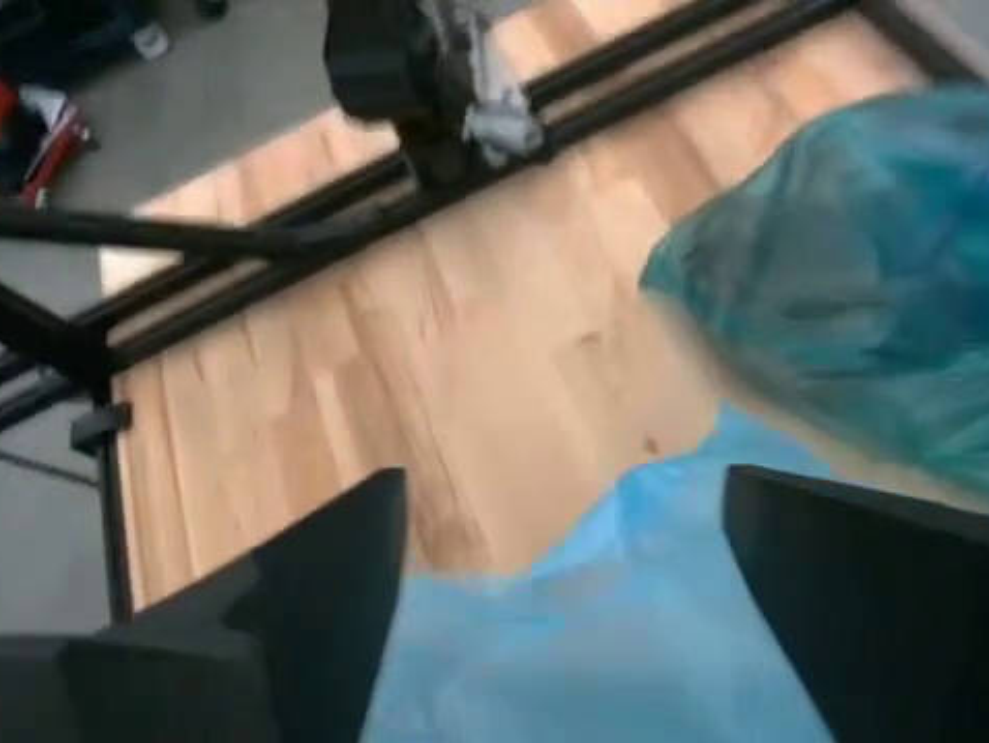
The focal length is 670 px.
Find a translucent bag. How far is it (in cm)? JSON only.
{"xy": [915, 278], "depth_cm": 37.0}
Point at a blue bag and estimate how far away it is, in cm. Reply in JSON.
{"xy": [611, 650], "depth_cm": 40.9}
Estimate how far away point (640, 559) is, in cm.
42.6
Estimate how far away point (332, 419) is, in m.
0.53
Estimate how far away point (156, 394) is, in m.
0.58
